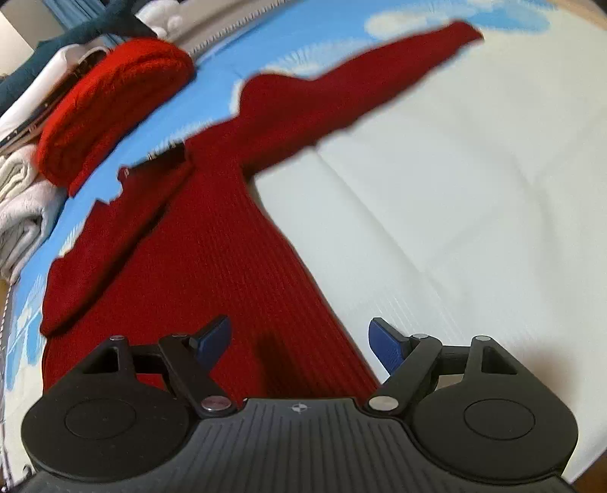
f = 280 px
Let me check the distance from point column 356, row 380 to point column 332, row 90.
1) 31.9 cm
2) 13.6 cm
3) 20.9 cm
1
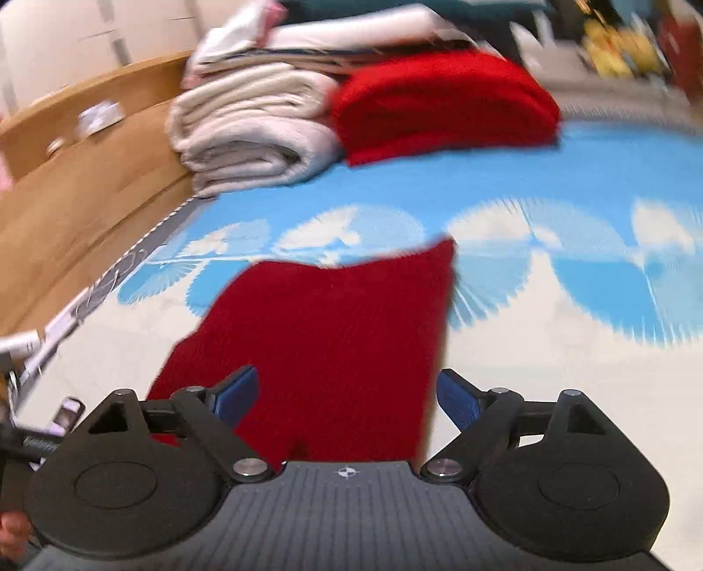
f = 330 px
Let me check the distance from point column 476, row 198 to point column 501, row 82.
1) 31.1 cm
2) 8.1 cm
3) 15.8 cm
1
